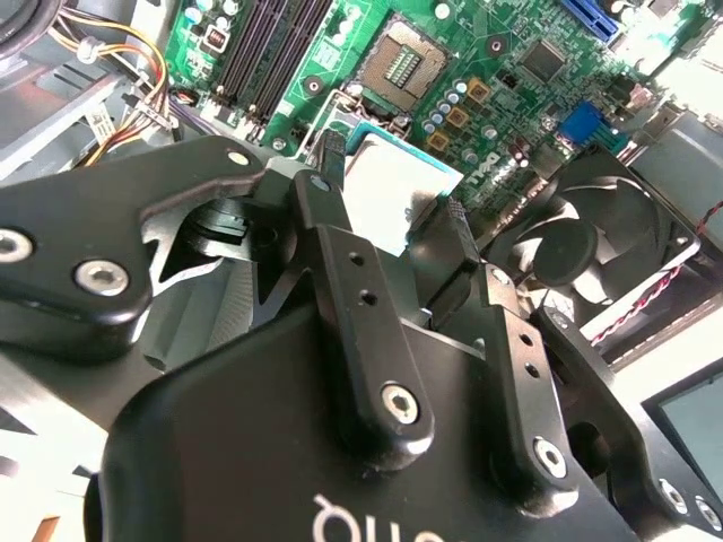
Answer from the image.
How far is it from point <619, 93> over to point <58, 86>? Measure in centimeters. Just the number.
32.9
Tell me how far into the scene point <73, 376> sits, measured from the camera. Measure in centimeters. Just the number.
6.6
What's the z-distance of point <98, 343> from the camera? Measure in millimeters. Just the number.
65
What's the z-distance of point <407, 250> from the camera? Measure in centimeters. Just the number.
16.8
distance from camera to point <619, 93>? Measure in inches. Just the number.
10.0
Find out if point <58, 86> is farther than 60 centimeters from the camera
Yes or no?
no
